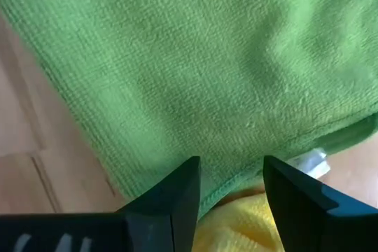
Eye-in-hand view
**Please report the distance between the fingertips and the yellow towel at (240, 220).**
1.2 in

